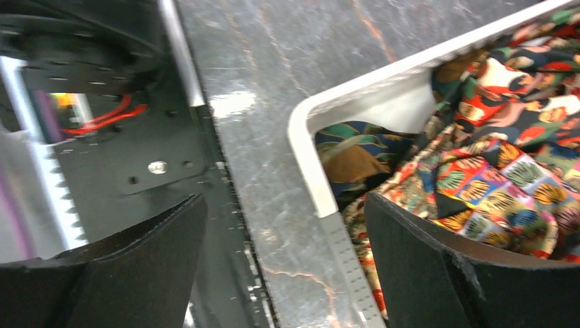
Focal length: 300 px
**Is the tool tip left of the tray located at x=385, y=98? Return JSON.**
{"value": true}

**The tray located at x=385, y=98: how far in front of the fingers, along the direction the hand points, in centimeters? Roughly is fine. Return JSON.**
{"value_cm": 13}

